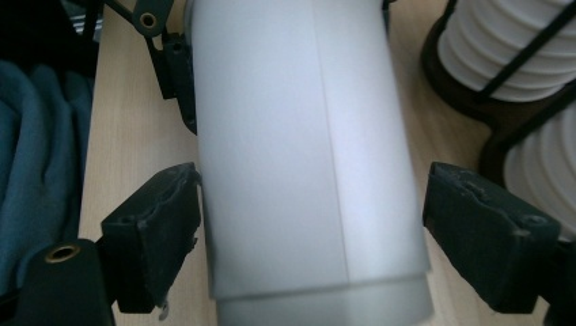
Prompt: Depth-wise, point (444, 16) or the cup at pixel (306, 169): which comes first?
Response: The cup at pixel (306, 169) is the nearer one.

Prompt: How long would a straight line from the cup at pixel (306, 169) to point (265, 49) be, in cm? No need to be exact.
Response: It comes to 4 cm.

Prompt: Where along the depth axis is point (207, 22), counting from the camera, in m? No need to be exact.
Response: Looks like 0.10 m.

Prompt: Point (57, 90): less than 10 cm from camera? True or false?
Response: False

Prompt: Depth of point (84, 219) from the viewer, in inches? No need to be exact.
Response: 8 in.

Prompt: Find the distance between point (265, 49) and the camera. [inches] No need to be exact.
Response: 3 in, roughly.

